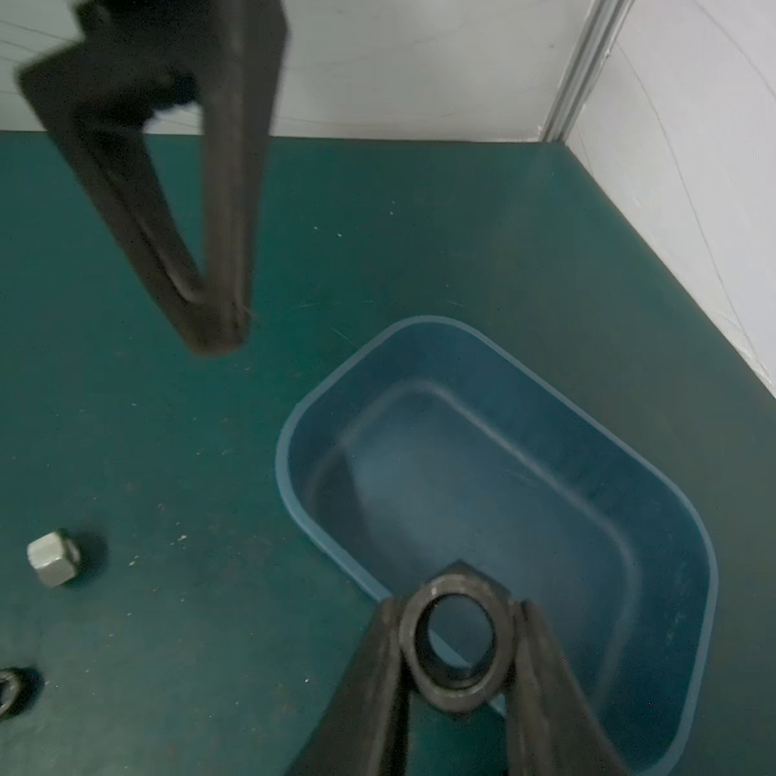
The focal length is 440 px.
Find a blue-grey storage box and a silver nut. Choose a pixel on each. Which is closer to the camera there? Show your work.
Blue-grey storage box: pixel (441, 462), depth ~ 32.2 cm
Silver nut: pixel (53, 553), depth ~ 22.3 cm
Compare the depths: 22.3 < 32.2
Closer: silver nut
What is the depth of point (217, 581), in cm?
24.5
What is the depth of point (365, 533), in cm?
28.0
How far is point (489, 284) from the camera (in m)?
0.455
